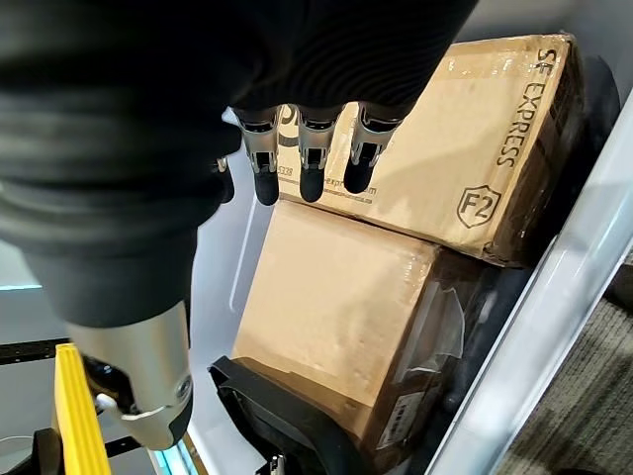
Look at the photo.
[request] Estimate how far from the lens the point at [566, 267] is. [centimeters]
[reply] 15.0
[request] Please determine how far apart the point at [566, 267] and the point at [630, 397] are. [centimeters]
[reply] 53.8
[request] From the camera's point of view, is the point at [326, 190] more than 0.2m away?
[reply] Yes.
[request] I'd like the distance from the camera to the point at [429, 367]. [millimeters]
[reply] 344
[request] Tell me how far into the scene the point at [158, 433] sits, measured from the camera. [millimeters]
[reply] 81
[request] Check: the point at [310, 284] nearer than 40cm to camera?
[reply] Yes.
